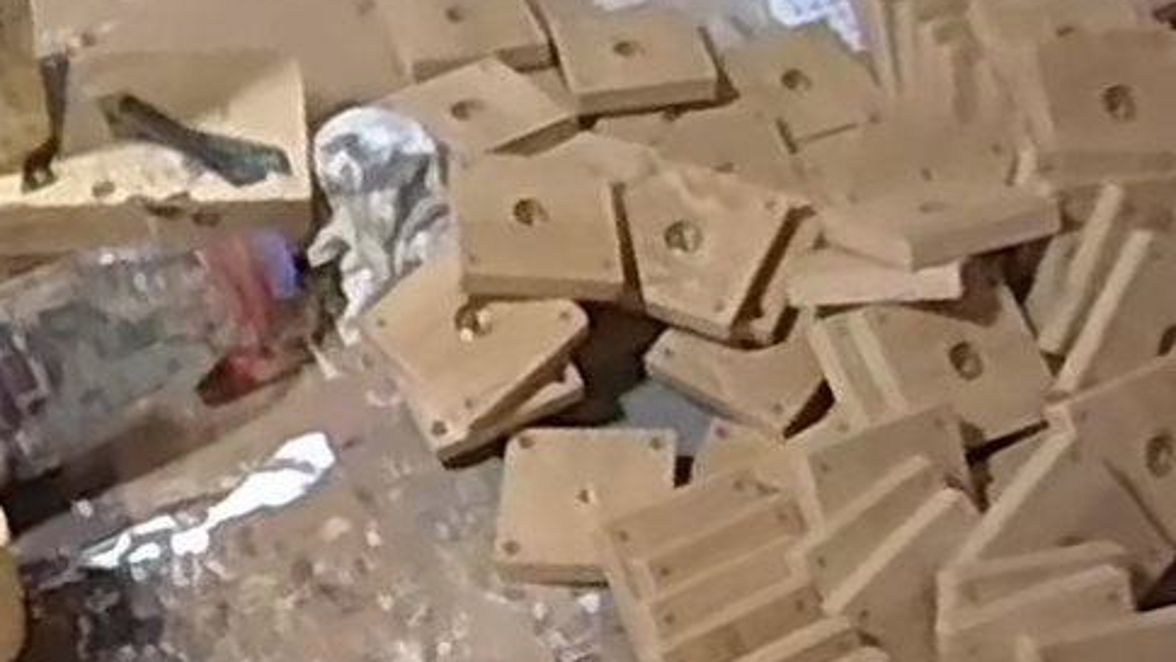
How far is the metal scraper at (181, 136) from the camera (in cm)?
91.8
